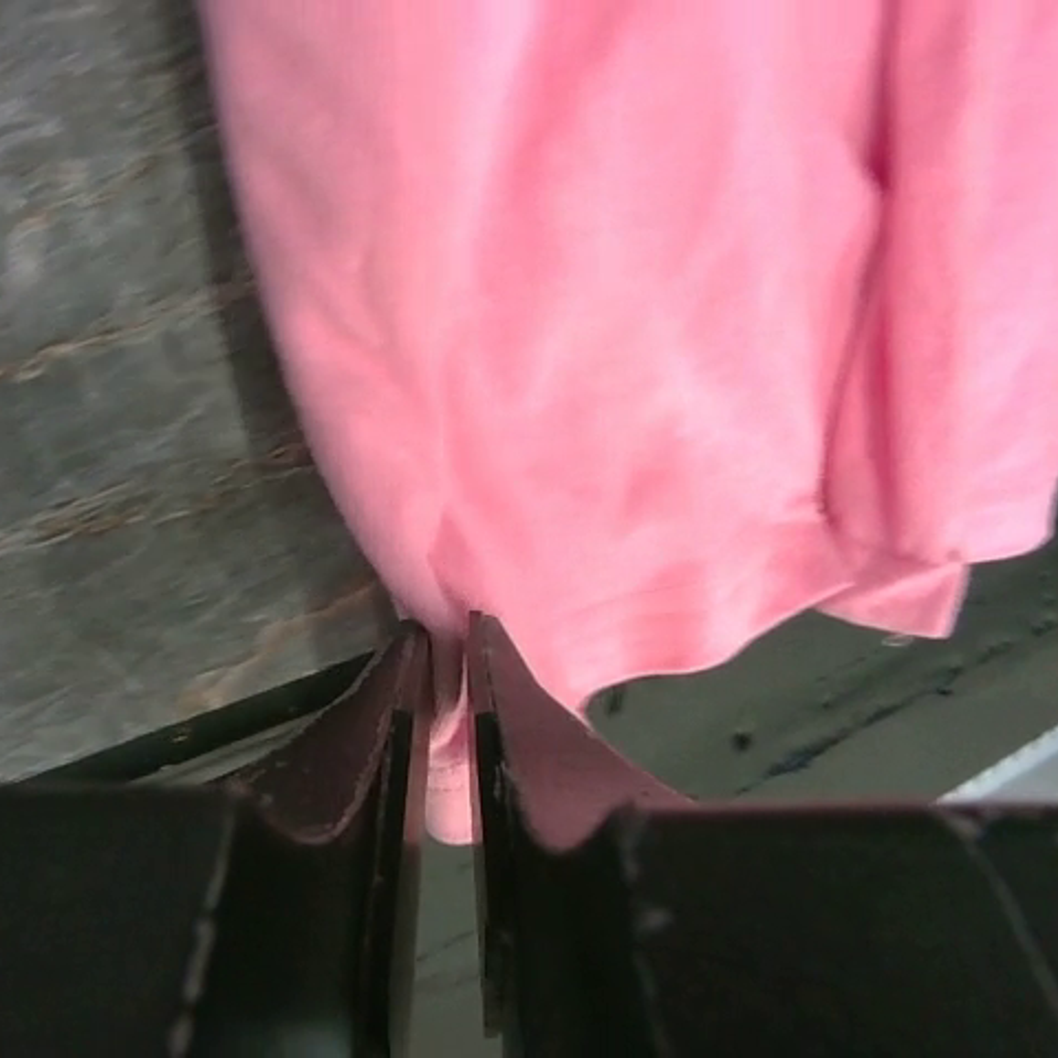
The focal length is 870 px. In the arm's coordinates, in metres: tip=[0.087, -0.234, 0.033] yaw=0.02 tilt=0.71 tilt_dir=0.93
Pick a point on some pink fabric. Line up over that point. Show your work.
Pink fabric: at (679, 309)
Spot straight below the gripper: (418, 616)
Error right in the picture ≈ 0.059 m
Error up in the picture ≈ 0.052 m
Picture right, in the arm's axes = (cos(yaw), sin(yaw)) = (cos(0.02), sin(0.02)) = (1.000, 0.020)
Picture up, in the arm's axes = (-sin(yaw), cos(yaw)) = (-0.020, 1.000)
Move = error right × picture right + error up × picture up = 0.059 × (1.000, 0.020) + 0.052 × (-0.020, 1.000) = (0.058, 0.053) m
Target = tip + move = (0.087, -0.234) + (0.058, 0.053) = (0.145, -0.181) m
Length of the move = √(0.058² + 0.053²) = 0.079 m
Lined up before the move (within 0.02 m)? 0.079 ≥ 0.02, so no
